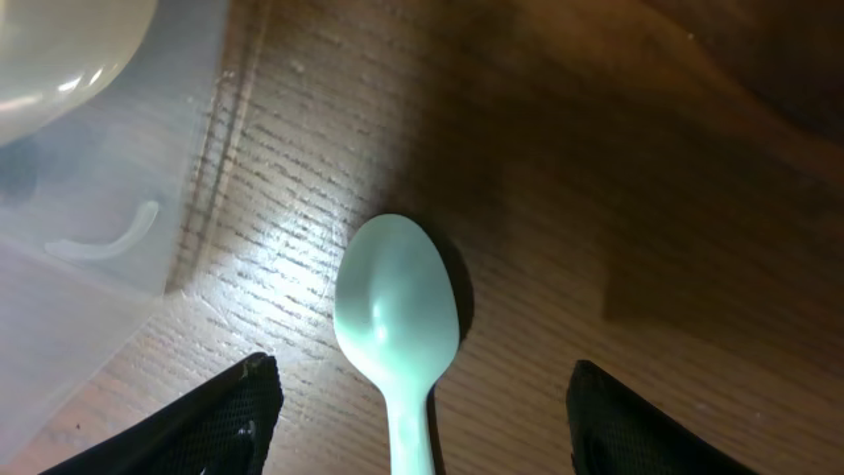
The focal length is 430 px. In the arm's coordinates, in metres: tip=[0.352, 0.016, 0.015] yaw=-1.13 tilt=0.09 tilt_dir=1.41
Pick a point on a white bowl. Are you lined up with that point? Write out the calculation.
White bowl: at (69, 38)
Where the gripper would land: (423, 337)
Offset right in the image ≈ -0.085 m
Offset up in the image ≈ 0.072 m
Image right, in the arm's axes = (cos(yaw), sin(yaw)) = (cos(-1.13), sin(-1.13)) = (0.427, -0.904)
Image up, in the arm's axes = (-sin(yaw), cos(yaw)) = (0.904, 0.427)
Move = offset right · image right + offset up · image up = -0.085 · (0.427, -0.904) + 0.072 · (0.904, 0.427) = (0.029, 0.108) m
Goal = tip + move = (0.352, 0.016) + (0.029, 0.108) = (0.381, 0.124) m
Distance to move = √(0.029² + 0.108²) = 0.112 m
Lined up (within 0.02 m)? 0.112 ≥ 0.02, so no
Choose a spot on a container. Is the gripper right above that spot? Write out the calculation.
Container: at (95, 172)
Where the gripper would land: (423, 337)
Offset right in the image ≈ -0.089 m
Offset up in the image ≈ 0.040 m
Image right, in the arm's axes = (cos(yaw), sin(yaw)) = (cos(-1.13), sin(-1.13)) = (0.427, -0.904)
Image up, in the arm's axes = (-sin(yaw), cos(yaw)) = (0.904, 0.427)
Move = offset right · image right + offset up · image up = -0.089 · (0.427, -0.904) + 0.040 · (0.904, 0.427) = (-0.002, 0.098) m
Goal = tip + move = (0.352, 0.016) + (-0.002, 0.098) = (0.350, 0.114) m
Distance to move = √((-0.002)² + 0.098²) = 0.098 m
Lined up (within 0.02 m)? 0.098 ≥ 0.02, so no
